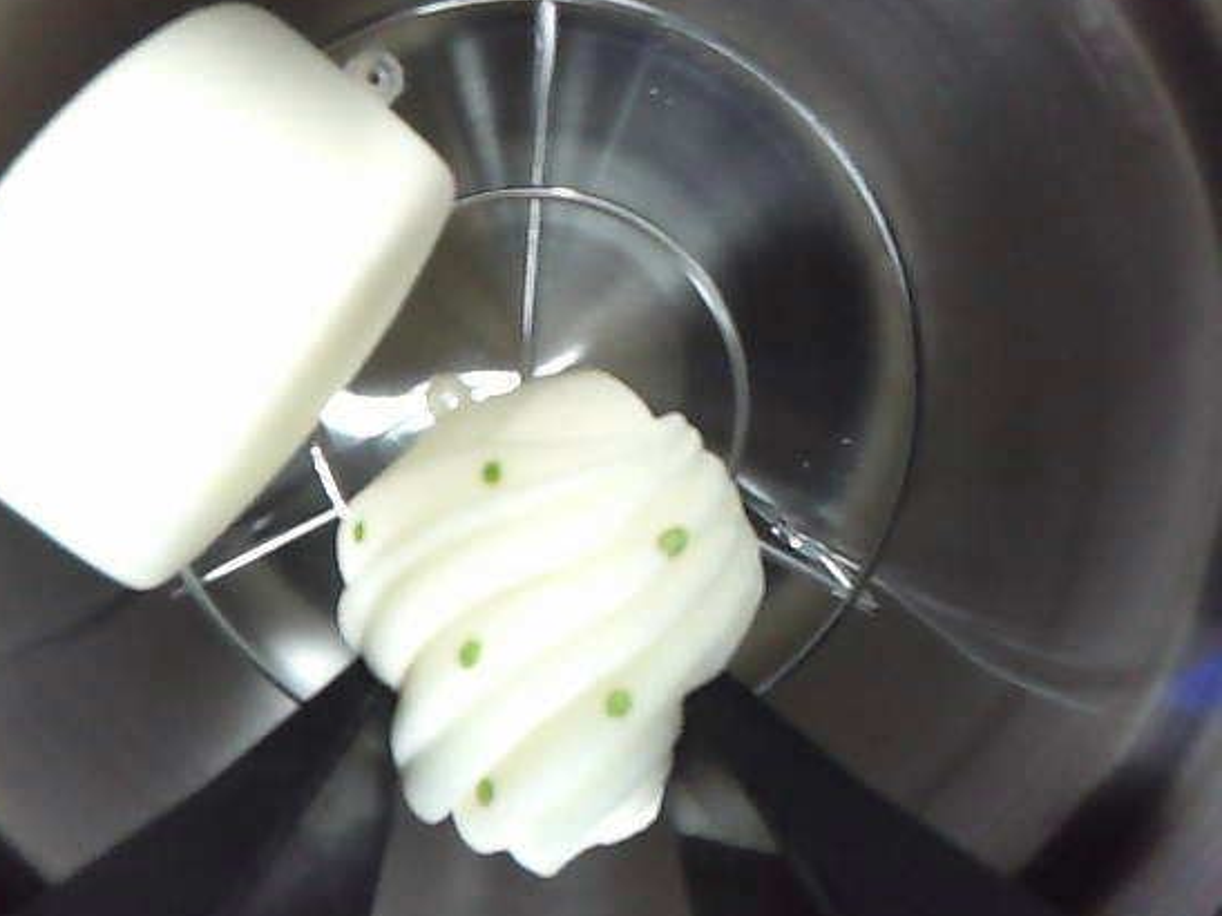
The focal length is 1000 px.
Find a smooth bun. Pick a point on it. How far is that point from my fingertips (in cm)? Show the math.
Where the fingertips would meet: pixel (533, 669), depth: about 12.3 cm
Smooth bun: pixel (173, 287), depth: about 9.6 cm
Ahead = object depth - fingertip depth = 9.6 - 12.3 = -2.7 cm
Right of the fingertips: about -3.5 cm
Down from the fingertips: about -4.3 cm
Distance = sqrt(ahead^2 + right^2 + down^2) = sqrt((-2.7)^2 + (-3.5)^2 + (-4.3)^2) = 6.2 cm
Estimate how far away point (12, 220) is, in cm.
9.5
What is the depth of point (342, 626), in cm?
11.1
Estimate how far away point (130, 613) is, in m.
0.14
